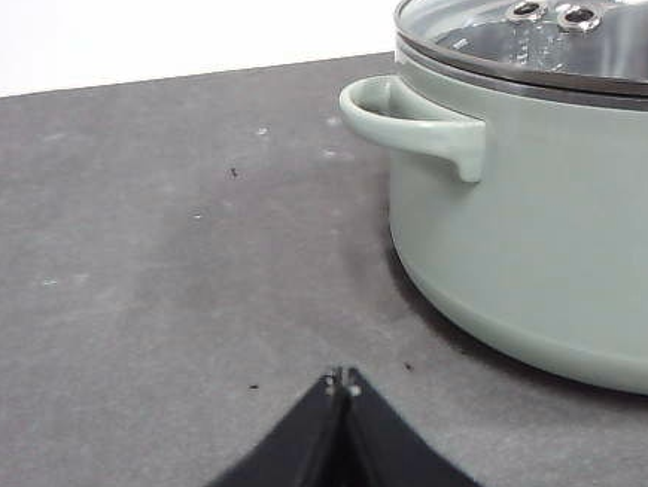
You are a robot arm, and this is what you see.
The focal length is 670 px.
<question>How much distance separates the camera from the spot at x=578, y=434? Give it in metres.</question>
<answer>Approximately 0.272 m.</answer>
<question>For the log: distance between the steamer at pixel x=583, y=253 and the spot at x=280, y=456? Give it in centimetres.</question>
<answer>Somewhere around 17.9 cm.</answer>
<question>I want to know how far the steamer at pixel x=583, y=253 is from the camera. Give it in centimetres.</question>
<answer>Its depth is about 24.1 cm.</answer>
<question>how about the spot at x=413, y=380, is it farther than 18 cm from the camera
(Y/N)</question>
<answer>Y</answer>
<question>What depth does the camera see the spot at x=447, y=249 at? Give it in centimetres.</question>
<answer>Maybe 28.9 cm.</answer>
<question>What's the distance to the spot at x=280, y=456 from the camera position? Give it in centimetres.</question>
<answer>Its depth is about 9.4 cm.</answer>
